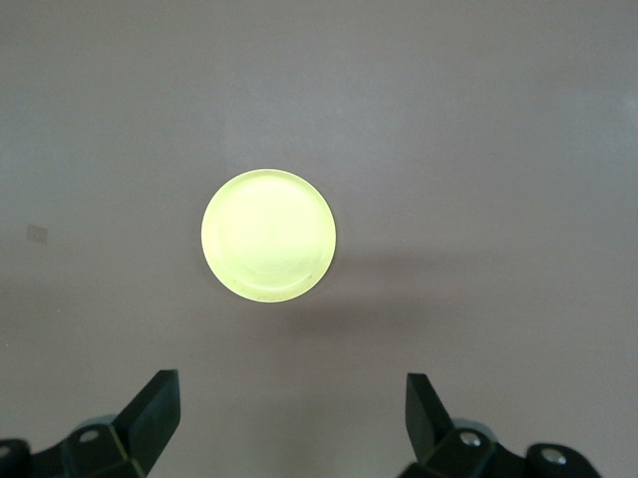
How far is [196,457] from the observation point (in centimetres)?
59.9

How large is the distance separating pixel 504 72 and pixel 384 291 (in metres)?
0.340

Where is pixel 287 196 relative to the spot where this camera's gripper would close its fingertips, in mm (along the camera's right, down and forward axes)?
(-36, -121, 372)

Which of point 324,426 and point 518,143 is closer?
point 518,143

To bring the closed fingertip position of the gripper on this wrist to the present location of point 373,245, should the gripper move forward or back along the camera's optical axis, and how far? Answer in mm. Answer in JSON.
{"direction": "forward", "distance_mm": 384}

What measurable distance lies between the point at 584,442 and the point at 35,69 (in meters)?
0.961

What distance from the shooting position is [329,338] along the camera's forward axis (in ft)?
1.863

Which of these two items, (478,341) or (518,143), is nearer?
(518,143)

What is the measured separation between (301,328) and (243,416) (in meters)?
0.169

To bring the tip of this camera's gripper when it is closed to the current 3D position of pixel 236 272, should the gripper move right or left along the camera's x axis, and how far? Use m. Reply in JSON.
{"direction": "left", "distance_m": 0.110}

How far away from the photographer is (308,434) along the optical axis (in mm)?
590

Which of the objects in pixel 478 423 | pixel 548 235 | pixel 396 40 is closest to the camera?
pixel 396 40

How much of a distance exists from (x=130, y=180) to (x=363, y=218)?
332mm

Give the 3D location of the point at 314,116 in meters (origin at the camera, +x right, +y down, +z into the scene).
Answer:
(-0.010, -0.170, 0.524)

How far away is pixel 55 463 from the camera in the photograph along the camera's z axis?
0.322 ft

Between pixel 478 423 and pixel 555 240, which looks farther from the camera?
pixel 478 423

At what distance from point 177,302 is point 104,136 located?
25.3 centimetres

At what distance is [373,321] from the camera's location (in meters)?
0.563

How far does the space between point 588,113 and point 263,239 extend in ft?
1.566

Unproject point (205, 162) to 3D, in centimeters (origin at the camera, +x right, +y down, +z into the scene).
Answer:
(-16.0, -10.8, 53.4)

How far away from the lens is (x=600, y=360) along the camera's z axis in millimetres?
567

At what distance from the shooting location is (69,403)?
58.8 cm

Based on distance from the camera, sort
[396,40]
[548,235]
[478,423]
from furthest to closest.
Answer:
1. [478,423]
2. [548,235]
3. [396,40]

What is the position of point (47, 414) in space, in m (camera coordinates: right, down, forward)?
(-0.424, 0.270, 0.591)

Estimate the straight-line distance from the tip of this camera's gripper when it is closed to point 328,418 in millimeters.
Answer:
473

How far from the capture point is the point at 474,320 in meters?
0.561

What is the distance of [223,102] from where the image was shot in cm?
52.2
